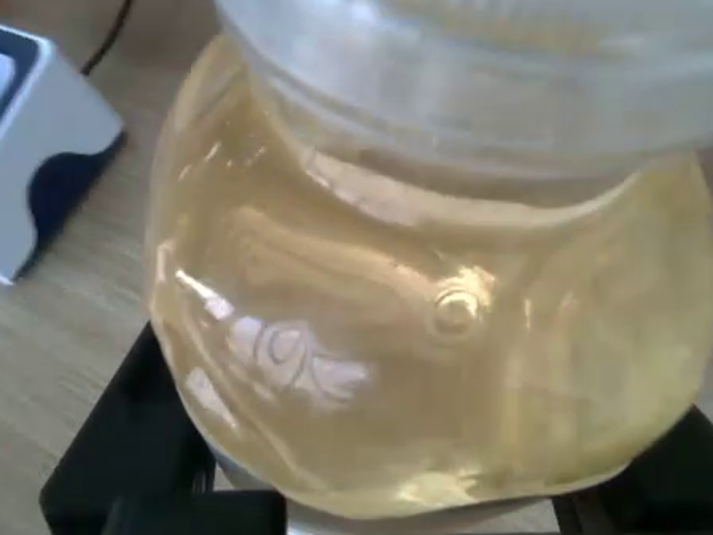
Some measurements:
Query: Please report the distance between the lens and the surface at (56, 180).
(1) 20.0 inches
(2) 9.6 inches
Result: 2
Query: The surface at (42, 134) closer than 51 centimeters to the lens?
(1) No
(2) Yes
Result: 2
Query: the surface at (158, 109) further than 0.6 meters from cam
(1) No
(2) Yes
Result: 1
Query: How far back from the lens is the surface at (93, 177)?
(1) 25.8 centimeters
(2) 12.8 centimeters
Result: 1
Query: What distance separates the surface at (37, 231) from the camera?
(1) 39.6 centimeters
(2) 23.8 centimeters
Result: 2
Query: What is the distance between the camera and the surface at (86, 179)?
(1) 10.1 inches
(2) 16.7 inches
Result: 1
